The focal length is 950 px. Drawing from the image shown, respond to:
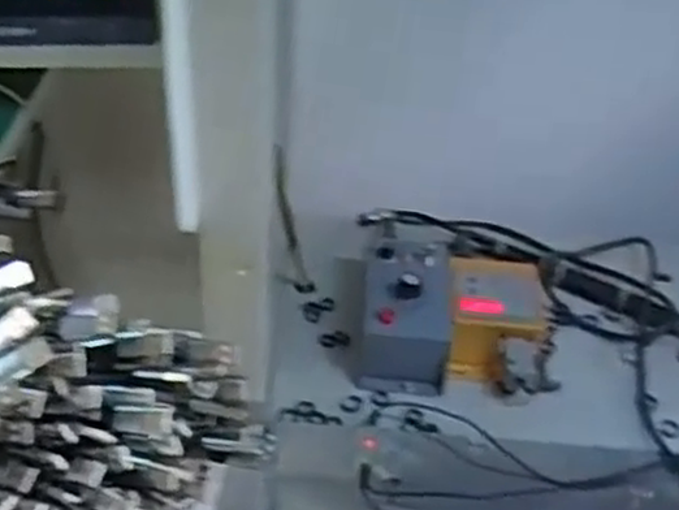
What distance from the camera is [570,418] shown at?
75.6 cm

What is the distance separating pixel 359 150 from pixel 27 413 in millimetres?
615

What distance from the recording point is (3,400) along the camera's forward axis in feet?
1.382

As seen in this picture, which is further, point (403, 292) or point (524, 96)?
point (524, 96)

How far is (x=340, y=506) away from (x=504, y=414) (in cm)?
14.9

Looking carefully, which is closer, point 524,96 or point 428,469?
point 428,469

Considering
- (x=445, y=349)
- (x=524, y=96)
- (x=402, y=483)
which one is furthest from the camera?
(x=524, y=96)

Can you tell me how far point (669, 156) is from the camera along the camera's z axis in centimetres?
93.5

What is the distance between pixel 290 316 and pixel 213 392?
341 millimetres

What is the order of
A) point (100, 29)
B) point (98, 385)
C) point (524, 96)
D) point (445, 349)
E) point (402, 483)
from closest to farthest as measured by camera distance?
point (98, 385), point (100, 29), point (402, 483), point (445, 349), point (524, 96)

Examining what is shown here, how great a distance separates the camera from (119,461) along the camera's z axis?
0.458m

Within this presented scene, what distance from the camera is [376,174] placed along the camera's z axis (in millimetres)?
1004

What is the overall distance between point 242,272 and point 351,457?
0.610 feet

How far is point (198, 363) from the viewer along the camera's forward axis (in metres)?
0.506

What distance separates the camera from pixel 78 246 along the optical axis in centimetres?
93.4

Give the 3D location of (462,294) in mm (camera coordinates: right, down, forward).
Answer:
(101, 33, 799)

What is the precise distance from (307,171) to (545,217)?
250 mm

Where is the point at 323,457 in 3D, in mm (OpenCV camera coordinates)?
(-13, 153, 726)

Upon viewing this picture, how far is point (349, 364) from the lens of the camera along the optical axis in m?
0.791

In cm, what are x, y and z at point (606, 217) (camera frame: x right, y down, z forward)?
(26.8, -3.8, 97.7)

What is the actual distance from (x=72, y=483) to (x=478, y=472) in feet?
1.109

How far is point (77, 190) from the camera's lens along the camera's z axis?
35.91 inches

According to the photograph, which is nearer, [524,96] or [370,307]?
[370,307]
